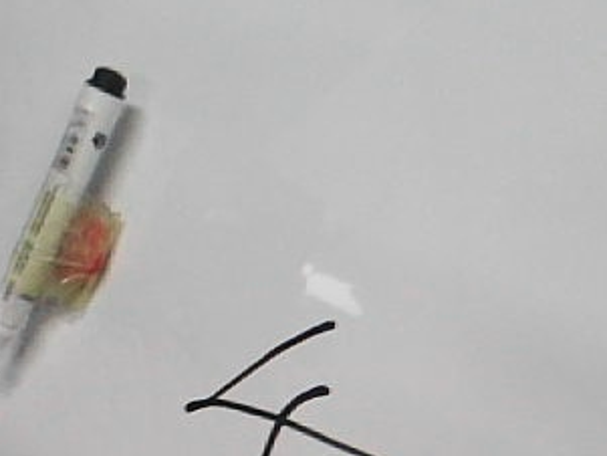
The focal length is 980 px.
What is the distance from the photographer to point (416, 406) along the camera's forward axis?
1.000ft

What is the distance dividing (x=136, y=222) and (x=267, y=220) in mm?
62

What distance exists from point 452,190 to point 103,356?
0.503ft

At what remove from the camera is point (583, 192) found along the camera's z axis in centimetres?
28.8

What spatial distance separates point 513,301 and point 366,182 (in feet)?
0.208

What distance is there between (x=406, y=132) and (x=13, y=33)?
20.4cm

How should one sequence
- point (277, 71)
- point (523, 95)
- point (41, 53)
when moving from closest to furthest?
1. point (523, 95)
2. point (277, 71)
3. point (41, 53)

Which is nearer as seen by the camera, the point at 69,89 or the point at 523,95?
the point at 523,95

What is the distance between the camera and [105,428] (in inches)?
14.61

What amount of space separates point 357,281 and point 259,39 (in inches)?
3.89

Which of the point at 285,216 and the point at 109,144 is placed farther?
the point at 109,144

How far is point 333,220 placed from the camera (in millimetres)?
331

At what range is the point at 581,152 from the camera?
290 mm

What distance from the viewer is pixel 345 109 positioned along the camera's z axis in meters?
0.335

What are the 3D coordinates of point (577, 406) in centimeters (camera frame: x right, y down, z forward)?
(7.5, 5.0, 27.9)

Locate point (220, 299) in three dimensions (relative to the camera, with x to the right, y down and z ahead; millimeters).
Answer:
(-30, 26, 351)

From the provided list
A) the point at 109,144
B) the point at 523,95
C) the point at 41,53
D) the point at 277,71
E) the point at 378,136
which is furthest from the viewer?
the point at 41,53

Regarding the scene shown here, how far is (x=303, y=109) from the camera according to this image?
1.130 ft

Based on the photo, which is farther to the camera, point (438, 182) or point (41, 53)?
point (41, 53)

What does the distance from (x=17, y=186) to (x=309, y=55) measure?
15.0cm

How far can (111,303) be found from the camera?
1.246 feet

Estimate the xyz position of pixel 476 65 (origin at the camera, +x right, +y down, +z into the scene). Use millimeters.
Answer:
(52, -49, 312)

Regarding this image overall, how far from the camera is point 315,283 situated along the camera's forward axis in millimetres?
331
